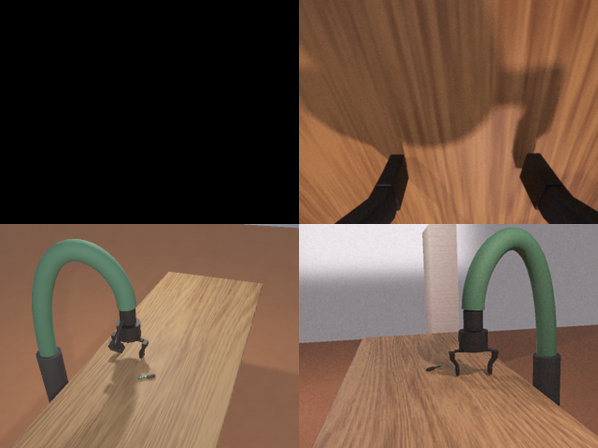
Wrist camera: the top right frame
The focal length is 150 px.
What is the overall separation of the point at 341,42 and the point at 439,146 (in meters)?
0.084

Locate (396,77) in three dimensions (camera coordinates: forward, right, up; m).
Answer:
(0.086, -0.030, 0.020)

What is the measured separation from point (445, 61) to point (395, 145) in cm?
6.9

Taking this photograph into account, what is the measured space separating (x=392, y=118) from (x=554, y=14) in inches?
4.11

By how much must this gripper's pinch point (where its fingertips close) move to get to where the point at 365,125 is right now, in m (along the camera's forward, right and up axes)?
(-0.008, -0.067, 0.030)

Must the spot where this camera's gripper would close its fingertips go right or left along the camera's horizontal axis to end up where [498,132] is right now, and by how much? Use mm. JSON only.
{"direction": "right", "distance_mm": 22}

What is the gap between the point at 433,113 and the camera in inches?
3.81

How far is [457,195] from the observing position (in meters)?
0.135

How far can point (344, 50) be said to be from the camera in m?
0.080

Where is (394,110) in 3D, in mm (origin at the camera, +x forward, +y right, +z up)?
(96, -34, 1)

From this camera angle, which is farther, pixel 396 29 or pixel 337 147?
pixel 337 147

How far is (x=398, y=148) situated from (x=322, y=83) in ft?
0.203

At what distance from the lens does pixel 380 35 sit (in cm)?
7.6

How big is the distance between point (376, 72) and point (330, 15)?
32 millimetres

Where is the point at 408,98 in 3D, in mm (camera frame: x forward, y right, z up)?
(92, -25, 8)

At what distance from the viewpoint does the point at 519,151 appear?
0.111 meters

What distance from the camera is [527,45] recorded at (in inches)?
3.06

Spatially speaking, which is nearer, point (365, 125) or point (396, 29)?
point (396, 29)

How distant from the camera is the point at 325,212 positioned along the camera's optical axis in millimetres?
150

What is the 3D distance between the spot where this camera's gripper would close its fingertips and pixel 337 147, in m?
0.095

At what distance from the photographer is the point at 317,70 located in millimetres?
85

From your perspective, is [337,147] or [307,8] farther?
[337,147]

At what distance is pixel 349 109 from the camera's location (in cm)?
9.6
